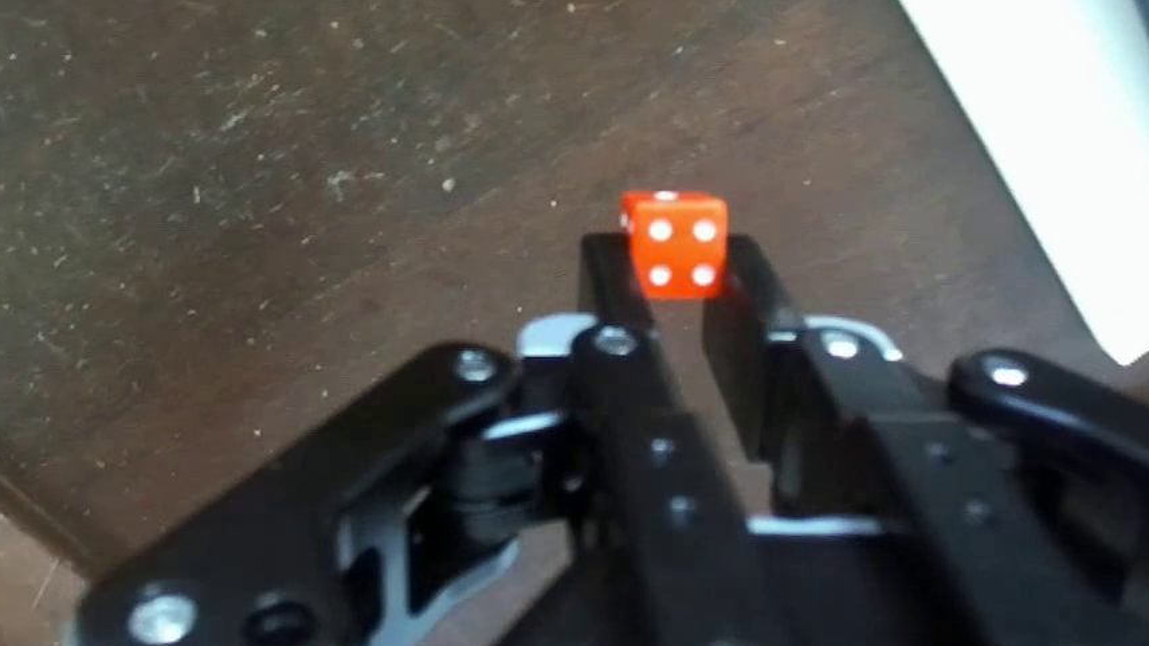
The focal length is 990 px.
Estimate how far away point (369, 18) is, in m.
0.25
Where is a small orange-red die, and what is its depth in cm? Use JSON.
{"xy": [677, 249], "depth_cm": 16.1}
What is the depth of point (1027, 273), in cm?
27.8
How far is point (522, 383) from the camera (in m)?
0.12
